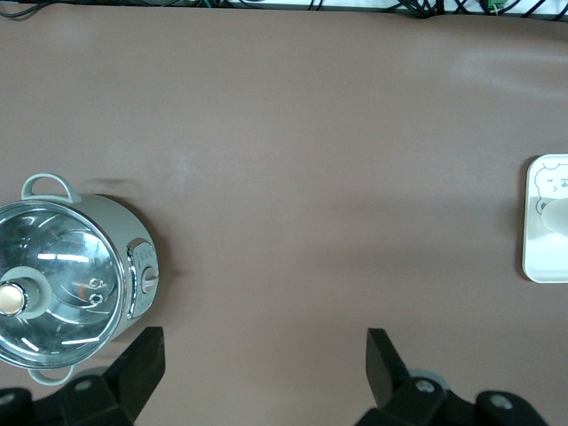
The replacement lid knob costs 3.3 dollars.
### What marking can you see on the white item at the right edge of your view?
It has a simple line drawing that looks like a cartoon animal.

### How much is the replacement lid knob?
3.3 dollars

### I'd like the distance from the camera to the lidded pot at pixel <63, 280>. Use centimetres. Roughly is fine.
~55 centimetres

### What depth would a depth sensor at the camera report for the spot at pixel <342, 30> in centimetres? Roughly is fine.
~57 centimetres

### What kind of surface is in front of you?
It is a plain, smooth, beige-brown surface, like a tabletop.

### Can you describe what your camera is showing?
I see a small electric pot with a clear lid on the left and a white item with rounded corners on the right, both on a beige-brown surface, with dark gripper parts at the bottom and cables along the top.

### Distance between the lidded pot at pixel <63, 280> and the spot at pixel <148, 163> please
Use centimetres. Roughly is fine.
~23 centimetres

